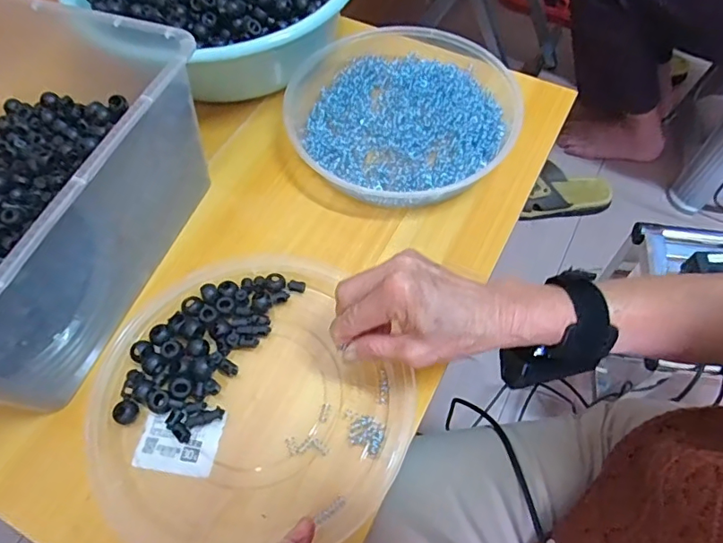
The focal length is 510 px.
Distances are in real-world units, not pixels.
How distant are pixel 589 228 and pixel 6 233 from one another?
3.244 feet

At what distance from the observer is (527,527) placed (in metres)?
0.380

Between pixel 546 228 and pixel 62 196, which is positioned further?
pixel 546 228

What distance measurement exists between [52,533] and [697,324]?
0.453 meters

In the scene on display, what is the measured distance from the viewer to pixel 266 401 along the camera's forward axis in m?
0.396

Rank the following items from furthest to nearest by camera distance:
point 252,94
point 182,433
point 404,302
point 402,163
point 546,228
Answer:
point 546,228 → point 252,94 → point 402,163 → point 182,433 → point 404,302

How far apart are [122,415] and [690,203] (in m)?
1.093

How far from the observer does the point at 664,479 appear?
11.34 inches

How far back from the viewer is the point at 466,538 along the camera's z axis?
1.234 ft

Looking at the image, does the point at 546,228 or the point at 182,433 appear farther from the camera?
the point at 546,228

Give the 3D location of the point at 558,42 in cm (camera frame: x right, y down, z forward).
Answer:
(49.6, -57.5, 127.3)

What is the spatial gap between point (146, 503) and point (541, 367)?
0.956ft

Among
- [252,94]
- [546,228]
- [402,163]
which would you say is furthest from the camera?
[546,228]

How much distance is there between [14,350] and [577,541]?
0.390 meters

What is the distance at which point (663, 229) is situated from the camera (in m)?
0.671

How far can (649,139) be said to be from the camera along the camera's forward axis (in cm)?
105.3

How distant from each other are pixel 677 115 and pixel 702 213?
26.6 cm

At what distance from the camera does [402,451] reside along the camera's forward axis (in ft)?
1.195

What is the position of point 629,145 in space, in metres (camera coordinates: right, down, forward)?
(0.576, -0.270, 1.077)

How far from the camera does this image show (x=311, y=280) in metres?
0.439

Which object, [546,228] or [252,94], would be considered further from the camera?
[546,228]

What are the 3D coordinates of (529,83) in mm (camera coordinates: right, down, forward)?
(186, -207, 559)

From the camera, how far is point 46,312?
34.7cm
